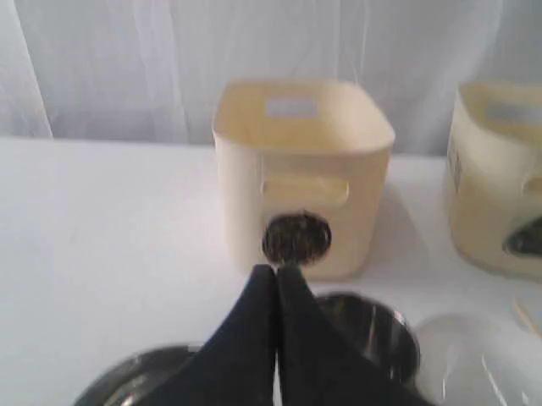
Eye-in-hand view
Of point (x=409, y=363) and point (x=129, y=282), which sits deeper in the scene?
Point (x=129, y=282)
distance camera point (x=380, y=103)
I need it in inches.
28.8 in
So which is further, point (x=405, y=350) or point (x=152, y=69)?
Point (x=152, y=69)
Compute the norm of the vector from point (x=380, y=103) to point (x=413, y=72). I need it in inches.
2.8 in
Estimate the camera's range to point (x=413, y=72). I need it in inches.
27.7 in
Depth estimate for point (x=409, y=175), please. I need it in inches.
27.9 in
